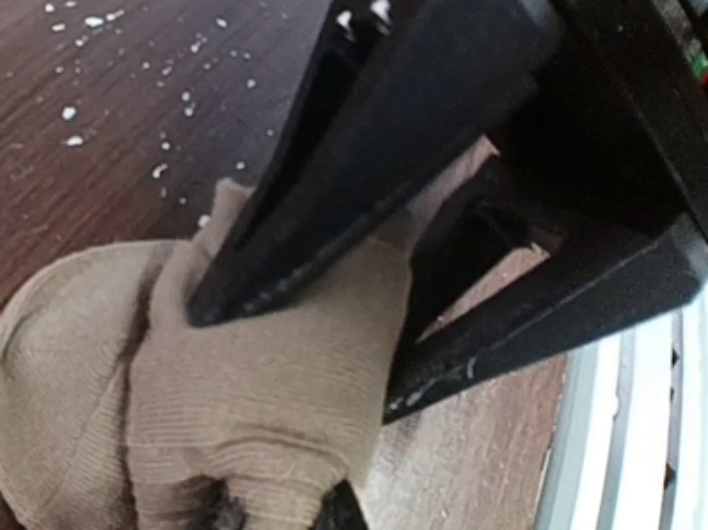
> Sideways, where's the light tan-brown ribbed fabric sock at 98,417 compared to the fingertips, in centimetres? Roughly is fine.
left: 3
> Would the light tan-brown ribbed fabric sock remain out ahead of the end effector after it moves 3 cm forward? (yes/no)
no
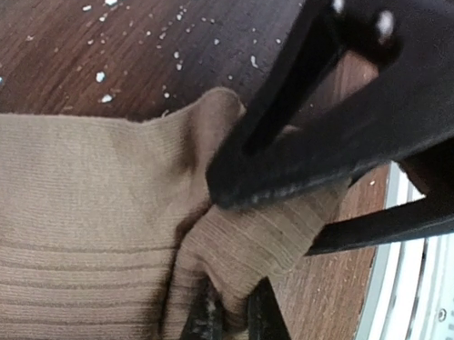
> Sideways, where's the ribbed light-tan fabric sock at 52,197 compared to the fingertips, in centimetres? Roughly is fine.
left: 6
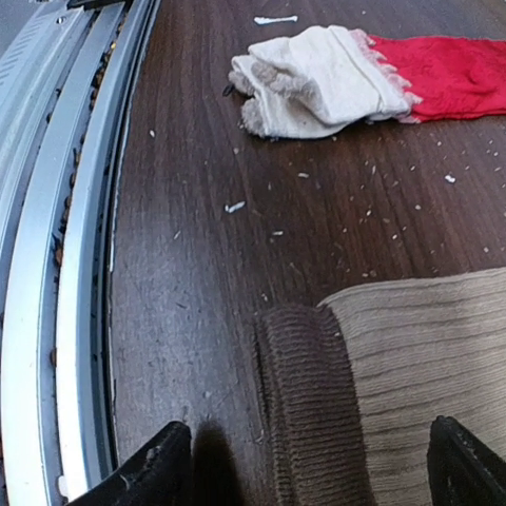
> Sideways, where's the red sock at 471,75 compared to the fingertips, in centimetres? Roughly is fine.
right: 10
